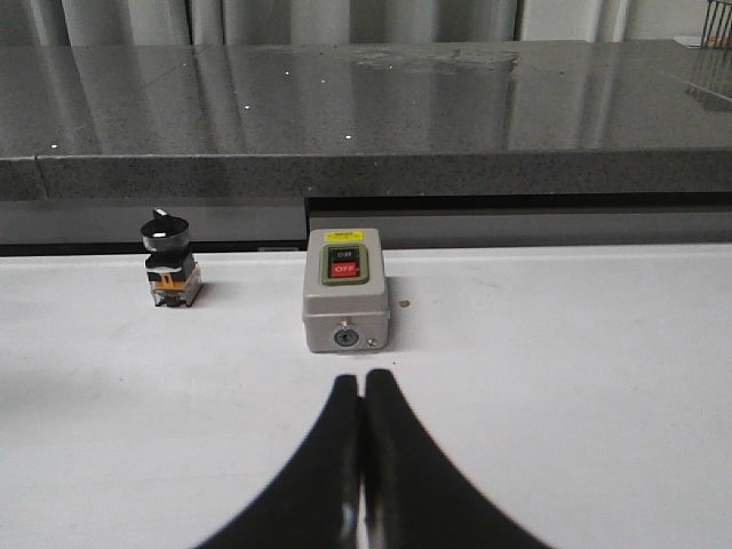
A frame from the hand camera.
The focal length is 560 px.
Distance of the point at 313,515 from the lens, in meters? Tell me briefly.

Looking through the camera, the point at 313,515 is about 0.07 meters away.

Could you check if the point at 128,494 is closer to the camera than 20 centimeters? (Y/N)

N

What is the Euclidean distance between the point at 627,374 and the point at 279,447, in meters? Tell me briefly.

Going straight from the point at 627,374 to the point at 279,447 covers 0.23 meters.

